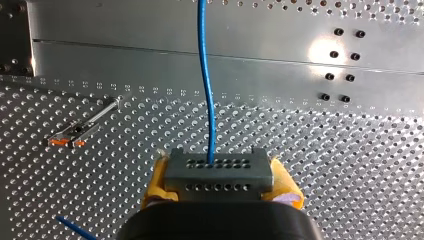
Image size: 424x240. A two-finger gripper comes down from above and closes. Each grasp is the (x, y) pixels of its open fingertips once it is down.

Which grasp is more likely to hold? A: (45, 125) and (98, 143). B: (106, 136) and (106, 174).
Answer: A

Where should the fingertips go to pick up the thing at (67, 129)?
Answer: [[72, 111], [72, 153]]

